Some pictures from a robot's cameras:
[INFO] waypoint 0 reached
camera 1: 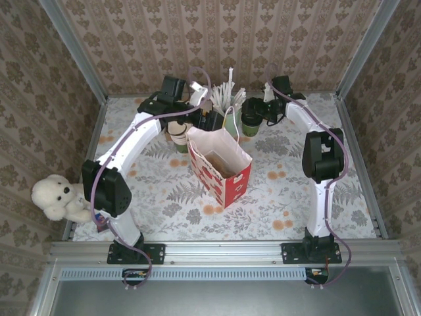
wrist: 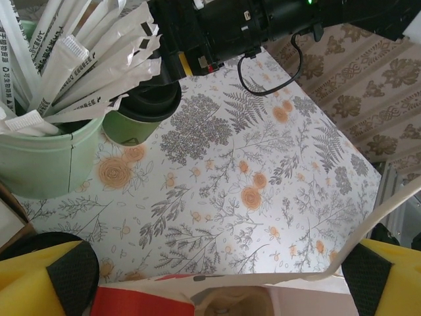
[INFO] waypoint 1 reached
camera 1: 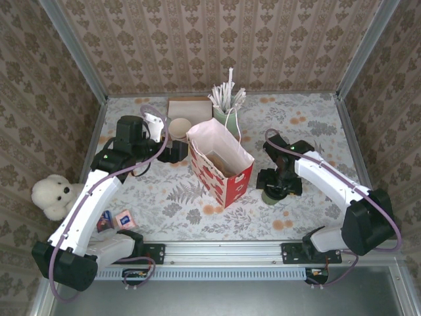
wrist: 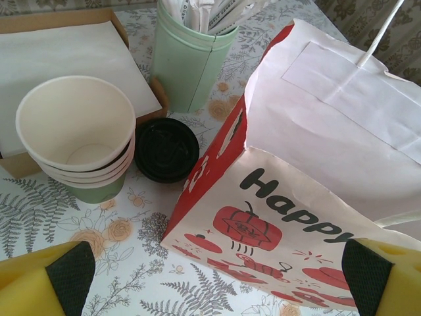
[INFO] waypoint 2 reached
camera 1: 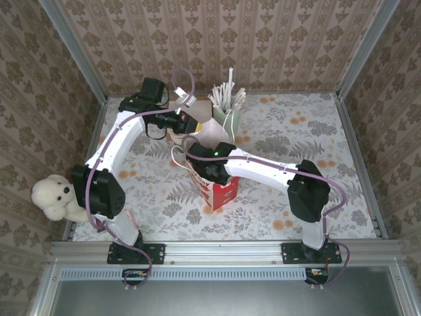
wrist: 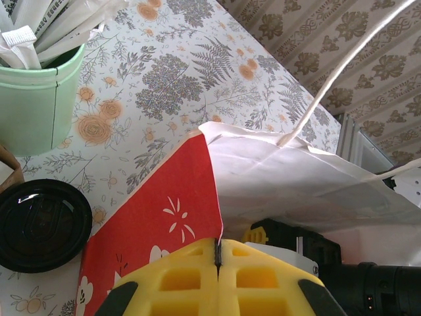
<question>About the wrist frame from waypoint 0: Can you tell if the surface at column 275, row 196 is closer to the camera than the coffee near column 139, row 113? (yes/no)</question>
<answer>No.</answer>
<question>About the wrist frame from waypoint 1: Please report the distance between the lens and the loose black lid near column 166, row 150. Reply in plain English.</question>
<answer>Around 36.8 centimetres.</answer>
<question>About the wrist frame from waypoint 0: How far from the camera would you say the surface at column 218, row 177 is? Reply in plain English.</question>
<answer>41.8 centimetres.</answer>
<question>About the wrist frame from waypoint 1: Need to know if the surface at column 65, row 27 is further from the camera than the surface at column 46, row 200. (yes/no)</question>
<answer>Yes.</answer>
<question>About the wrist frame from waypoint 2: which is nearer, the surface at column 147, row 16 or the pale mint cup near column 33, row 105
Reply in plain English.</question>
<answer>The pale mint cup near column 33, row 105 sits closer.</answer>
